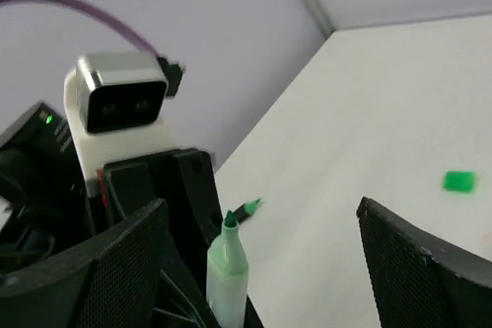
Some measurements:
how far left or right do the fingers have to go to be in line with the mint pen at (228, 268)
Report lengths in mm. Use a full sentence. The left-right offset of the mint pen at (228, 268) with respect to the end effector is 15 millimeters to the left.
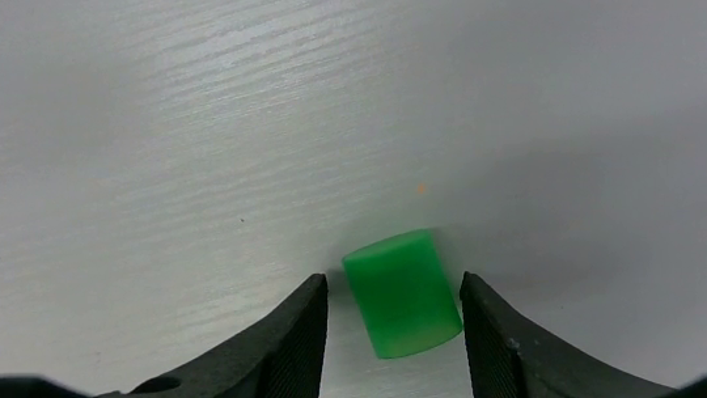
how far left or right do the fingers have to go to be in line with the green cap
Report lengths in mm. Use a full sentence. The left-right offset of the green cap with respect to the end effector is 2 millimeters to the right.
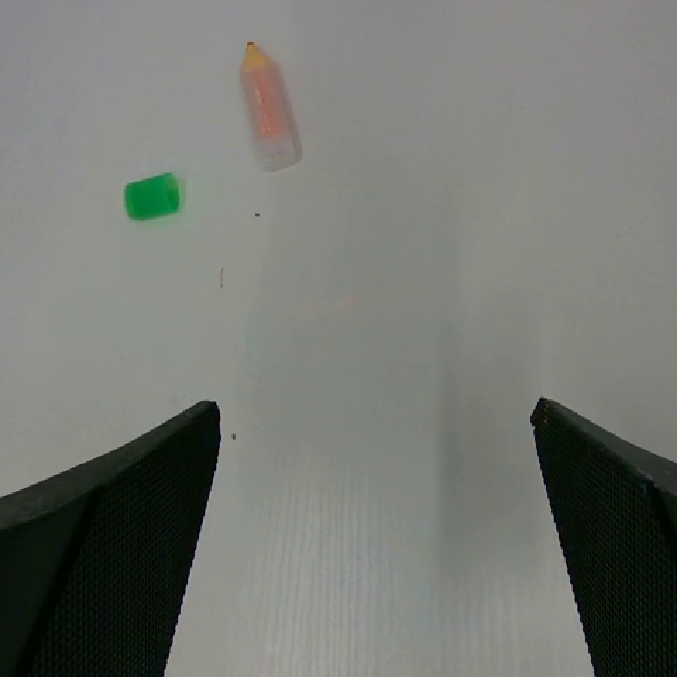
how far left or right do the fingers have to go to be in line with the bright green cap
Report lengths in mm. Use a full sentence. The left-right offset of the bright green cap with respect to the end effector is 144 millimeters to the left.
